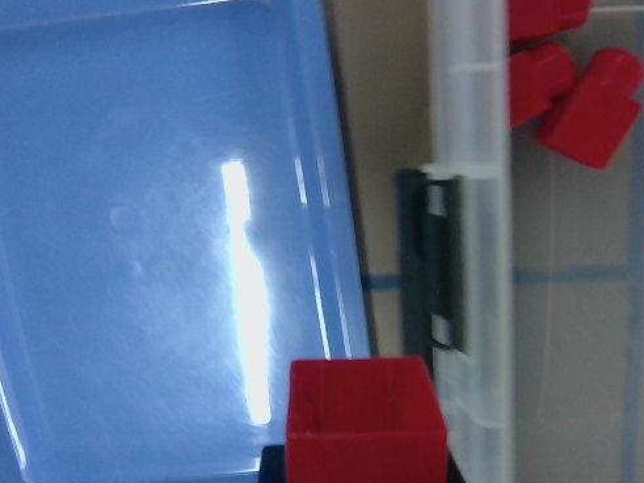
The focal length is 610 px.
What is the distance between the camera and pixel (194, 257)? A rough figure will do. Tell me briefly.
I'd say 14 in.
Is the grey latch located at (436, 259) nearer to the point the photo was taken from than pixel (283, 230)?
Yes
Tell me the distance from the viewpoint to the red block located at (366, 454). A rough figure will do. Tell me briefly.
Maybe 5 in.
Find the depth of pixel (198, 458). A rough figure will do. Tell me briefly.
15 in or so.
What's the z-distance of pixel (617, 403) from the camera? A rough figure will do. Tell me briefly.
15 in.
